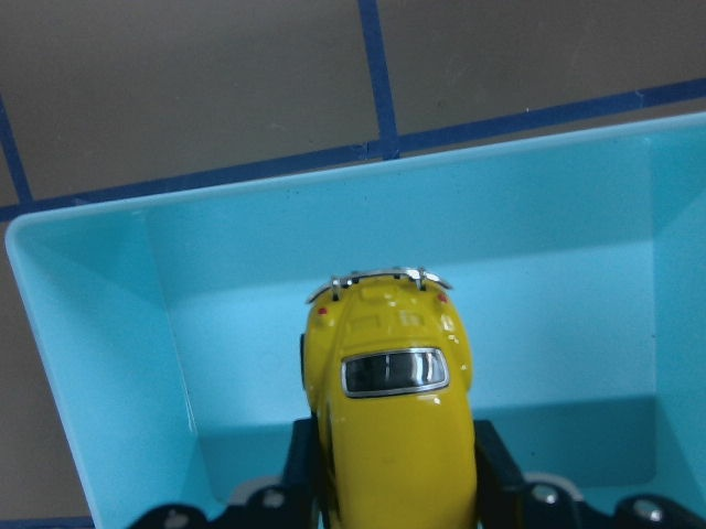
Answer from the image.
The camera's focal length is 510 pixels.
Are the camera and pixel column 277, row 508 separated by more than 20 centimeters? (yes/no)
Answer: no
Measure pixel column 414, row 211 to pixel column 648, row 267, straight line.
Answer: approx. 13.8 centimeters
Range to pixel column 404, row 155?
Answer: approx. 29.7 centimeters
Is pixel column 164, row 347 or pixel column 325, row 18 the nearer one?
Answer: pixel column 325, row 18
